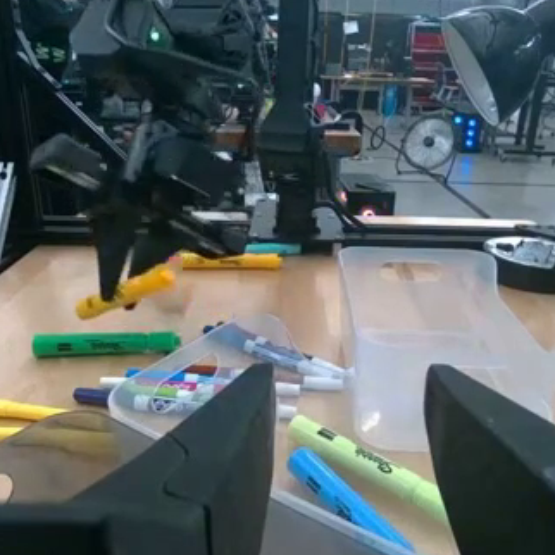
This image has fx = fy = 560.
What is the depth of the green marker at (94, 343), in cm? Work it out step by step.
Real size ≈ 12.4 cm
Endpoints: (33, 346), (180, 341)
Apparent size = √((180 − 33)² + (346 − 341)²) = 147 px
Distance from the camera = focal length × real size ÷ apparent size = 560 × 12.4 ÷ 147 = 47.2 cm
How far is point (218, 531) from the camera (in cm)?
6.6
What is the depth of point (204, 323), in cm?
55.3
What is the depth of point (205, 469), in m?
0.07
